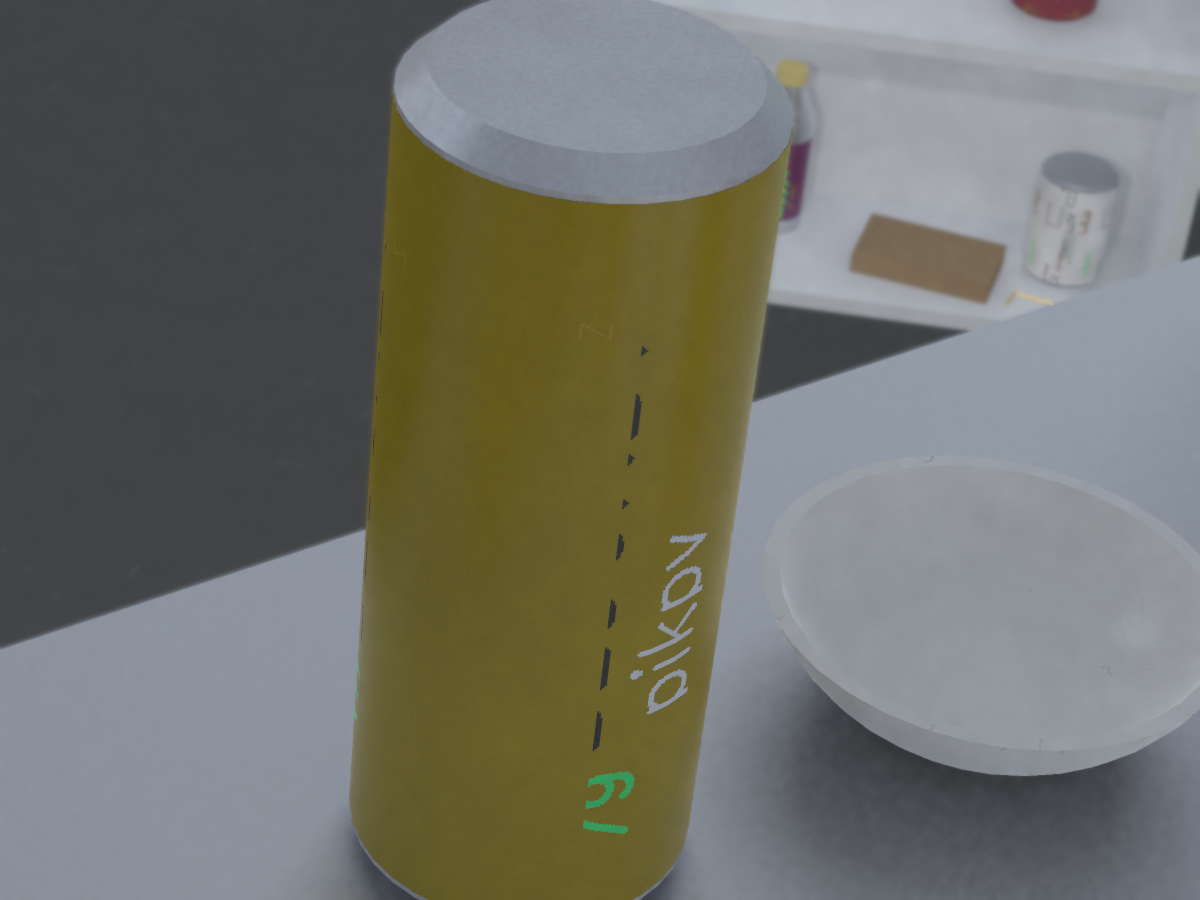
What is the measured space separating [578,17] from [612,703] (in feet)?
0.316

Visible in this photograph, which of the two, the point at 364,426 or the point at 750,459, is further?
the point at 364,426

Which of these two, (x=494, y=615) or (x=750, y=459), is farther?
(x=750, y=459)

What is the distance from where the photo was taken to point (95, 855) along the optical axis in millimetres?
452

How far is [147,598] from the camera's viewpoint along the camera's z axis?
7.610 feet

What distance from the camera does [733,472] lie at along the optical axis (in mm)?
414

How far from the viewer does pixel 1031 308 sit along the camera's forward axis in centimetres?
277.2

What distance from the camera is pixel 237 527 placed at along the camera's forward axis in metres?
2.405

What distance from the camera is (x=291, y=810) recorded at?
465 millimetres

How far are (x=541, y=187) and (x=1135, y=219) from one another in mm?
2579

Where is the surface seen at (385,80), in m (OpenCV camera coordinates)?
(-0.220, -0.379, 3.050)

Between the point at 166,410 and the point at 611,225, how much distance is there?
2189 mm

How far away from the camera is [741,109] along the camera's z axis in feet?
1.261

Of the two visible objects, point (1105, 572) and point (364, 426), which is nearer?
point (1105, 572)

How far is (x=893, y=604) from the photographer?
0.515m

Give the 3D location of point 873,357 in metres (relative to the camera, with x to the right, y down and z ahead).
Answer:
(0.249, -0.084, 2.705)
